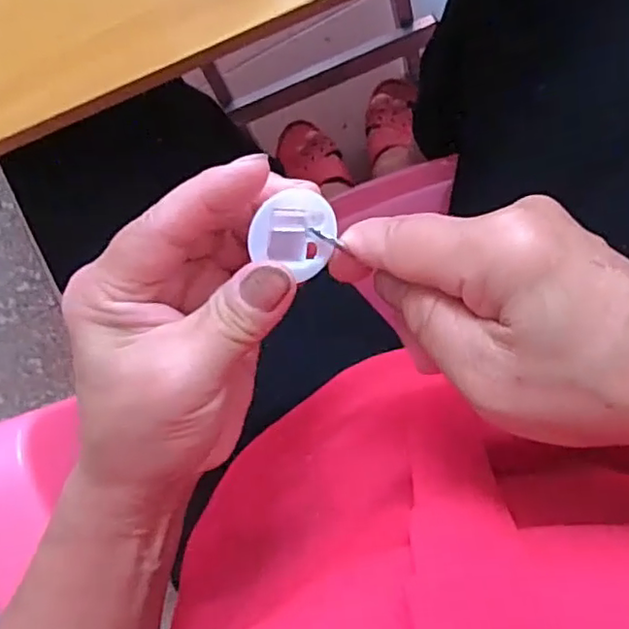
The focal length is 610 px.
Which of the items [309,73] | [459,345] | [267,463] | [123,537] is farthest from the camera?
[309,73]

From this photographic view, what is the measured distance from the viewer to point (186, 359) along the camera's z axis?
0.657 ft

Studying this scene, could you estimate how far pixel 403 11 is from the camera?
688 millimetres

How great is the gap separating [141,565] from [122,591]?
0.01 m

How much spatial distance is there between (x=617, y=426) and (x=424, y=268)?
0.229 feet

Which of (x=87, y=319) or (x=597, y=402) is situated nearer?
(x=597, y=402)

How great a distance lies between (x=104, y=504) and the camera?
0.22m

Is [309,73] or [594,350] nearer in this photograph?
[594,350]

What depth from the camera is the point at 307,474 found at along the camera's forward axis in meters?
0.29

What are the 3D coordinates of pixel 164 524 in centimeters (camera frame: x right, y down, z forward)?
(-6.0, 8.4, 24.4)

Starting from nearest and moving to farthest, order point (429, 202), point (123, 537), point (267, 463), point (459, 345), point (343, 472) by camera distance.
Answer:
point (459, 345) < point (123, 537) < point (343, 472) < point (267, 463) < point (429, 202)

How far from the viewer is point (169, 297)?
223mm

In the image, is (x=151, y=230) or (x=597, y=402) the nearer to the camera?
(x=597, y=402)

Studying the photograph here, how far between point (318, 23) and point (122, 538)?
0.73m

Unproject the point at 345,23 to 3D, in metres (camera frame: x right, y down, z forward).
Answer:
(0.039, -0.373, 0.784)

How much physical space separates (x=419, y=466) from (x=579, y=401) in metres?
0.09

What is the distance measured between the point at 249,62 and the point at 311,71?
112mm

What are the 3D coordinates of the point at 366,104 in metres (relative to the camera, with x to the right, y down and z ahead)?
(0.066, -0.269, 0.781)

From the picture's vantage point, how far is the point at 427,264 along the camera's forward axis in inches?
7.36

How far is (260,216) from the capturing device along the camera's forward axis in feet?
0.66

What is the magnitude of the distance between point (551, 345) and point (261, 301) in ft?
0.30

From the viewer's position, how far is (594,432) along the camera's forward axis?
0.17 meters

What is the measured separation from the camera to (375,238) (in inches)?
7.99
